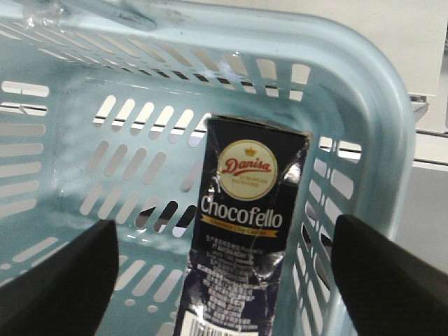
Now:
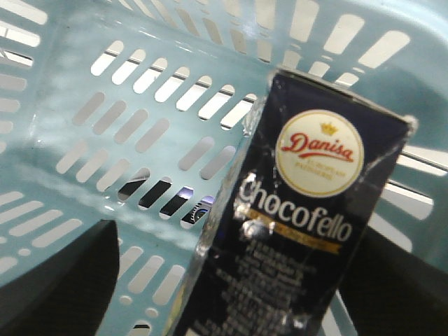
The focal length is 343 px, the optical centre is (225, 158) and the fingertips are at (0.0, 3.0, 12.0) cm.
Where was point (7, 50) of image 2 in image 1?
[23, 123]
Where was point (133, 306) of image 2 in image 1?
[159, 312]
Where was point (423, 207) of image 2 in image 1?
[349, 188]
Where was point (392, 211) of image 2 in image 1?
[335, 193]
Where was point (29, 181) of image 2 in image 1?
[61, 226]
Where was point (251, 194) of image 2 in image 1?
[208, 207]
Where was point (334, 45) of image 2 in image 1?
[270, 75]
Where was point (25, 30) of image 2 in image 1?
[35, 104]
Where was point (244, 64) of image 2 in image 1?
[217, 94]
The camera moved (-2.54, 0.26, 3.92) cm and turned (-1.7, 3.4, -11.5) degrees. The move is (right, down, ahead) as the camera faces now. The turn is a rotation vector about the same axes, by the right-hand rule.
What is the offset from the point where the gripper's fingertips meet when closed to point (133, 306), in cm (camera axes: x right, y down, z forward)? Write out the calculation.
Match in image 1: (159, 312)
Lens distortion: small
With the camera's turn undone = (159, 312) rotated by (1.7, -3.4, 11.5) degrees = (110, 284)
Parallax in x = 110 − 133 = -23 px
Pixels from centre = 110 − 225 = -115 px
Depth = (focal length × move right − pixels from centre × move ahead) ÷ parallax = (343 × (-2.54) − (-115) × 3.92) ÷ (-23) = (-871.22 − (-450.8)) ÷ (-23) = -420.42 ÷ (-23) = 18.3 cm
Right of the camera = (x − centre x) × depth ÷ focal length = (133 − 225) × 18.3 ÷ 343 = -4.9 cm
Down from the camera = (y − centre y) × depth ÷ focal length = (306 − 158) × 18.3 ÷ 343 = 7.9 cm
From the fingertips = (right, down, depth) − fingertips = (-4.9, 7.9, 18.3) − (0.0, 3.0, 12.0) = (-4.9, 4.9, 6.3) cm
Would closing now pinch that exact spot? no
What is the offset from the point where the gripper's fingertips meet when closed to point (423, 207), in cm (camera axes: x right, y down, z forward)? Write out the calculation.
Match in image 1: (349, 188)
Lens distortion: small
With the camera's turn undone = (349, 188) rotated by (1.7, -3.4, 11.5) degrees = (319, 199)
Parallax in x = 319 − 423 = -104 px
Pixels from centre = 319 − 225 = 94 px
Depth = (focal length × move right − pixels from centre × move ahead) ÷ parallax = (343 × (-2.54) − 94 × 3.92) ÷ (-104) = (-871.22 − 368.48) ÷ (-104) = -1239.7 ÷ (-104) = 11.9 cm
Right of the camera = (x − centre x) × depth ÷ focal length = (423 − 225) × 11.9 ÷ 343 = 6.9 cm
Down from the camera = (y − centre y) × depth ÷ focal length = (207 − 158) × 11.9 ÷ 343 = 1.7 cm
From the fingertips = (right, down, depth) − fingertips = (6.9, 1.7, 11.9) − (0.0, 3.0, 12.0) = (6.9, -1.3, -0.1) cm
Would closing now pinch that exact spot? no
